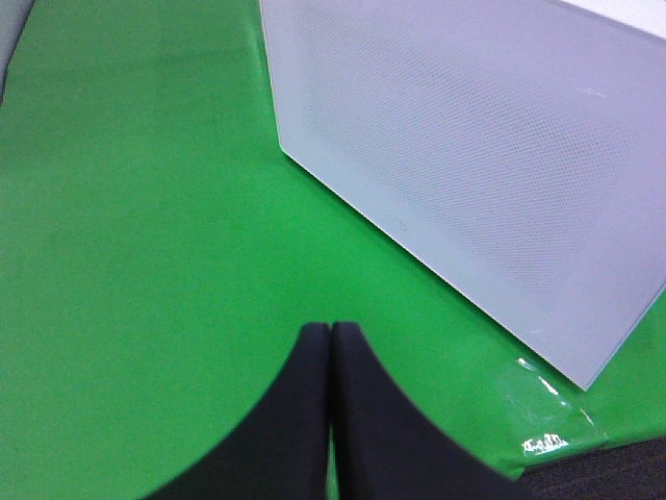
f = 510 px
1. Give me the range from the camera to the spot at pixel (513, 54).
That's 26.5 centimetres.
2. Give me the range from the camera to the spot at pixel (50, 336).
That's 41.5 centimetres.
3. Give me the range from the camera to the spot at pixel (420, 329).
That's 40.2 centimetres.
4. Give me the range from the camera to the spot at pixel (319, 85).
That's 42.8 centimetres.
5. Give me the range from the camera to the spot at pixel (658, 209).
That's 24.4 centimetres.
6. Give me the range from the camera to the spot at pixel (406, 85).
That's 34.1 centimetres.
